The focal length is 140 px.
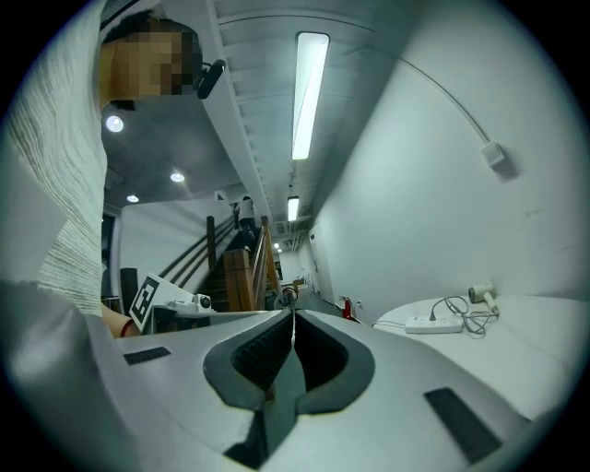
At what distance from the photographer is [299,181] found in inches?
90.77

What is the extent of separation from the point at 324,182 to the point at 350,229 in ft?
3.457

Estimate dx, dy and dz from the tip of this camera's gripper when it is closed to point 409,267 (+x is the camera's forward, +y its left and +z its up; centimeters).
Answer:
(72.9, -83.8, -16.2)

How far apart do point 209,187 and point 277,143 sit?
189.4 cm

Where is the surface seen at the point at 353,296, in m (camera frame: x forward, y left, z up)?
(1.805, -0.819, -0.823)

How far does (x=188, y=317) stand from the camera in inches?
4.09

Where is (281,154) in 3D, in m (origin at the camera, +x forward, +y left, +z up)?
(1.673, 0.187, 1.114)

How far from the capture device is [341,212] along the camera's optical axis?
186.2cm

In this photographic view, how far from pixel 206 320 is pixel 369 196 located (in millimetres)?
1429

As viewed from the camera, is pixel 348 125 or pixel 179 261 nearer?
pixel 348 125

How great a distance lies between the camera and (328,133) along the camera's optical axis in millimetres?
1423

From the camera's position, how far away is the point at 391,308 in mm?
1044

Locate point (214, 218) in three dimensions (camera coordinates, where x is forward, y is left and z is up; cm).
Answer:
(312.5, 200.7, 48.0)

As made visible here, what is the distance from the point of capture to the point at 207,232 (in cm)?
272.2

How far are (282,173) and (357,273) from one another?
181.0 centimetres

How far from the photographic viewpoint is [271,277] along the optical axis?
2.667m

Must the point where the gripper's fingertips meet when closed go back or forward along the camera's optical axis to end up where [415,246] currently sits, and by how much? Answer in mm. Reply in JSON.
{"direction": "forward", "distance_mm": 666}

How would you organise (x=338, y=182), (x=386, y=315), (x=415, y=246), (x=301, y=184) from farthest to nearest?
(x=301, y=184) → (x=338, y=182) → (x=415, y=246) → (x=386, y=315)

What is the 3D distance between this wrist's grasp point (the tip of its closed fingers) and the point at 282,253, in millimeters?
4615

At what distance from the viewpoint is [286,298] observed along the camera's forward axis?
337.8cm

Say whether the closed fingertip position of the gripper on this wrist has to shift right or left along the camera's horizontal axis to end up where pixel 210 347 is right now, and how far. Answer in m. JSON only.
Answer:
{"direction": "left", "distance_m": 0.034}

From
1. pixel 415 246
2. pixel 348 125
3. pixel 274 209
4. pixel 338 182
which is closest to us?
pixel 415 246

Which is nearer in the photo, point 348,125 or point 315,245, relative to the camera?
point 348,125

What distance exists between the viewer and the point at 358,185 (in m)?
1.344

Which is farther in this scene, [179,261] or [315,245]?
[315,245]

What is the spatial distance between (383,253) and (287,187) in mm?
1918

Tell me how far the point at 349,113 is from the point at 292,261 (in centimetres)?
417.9
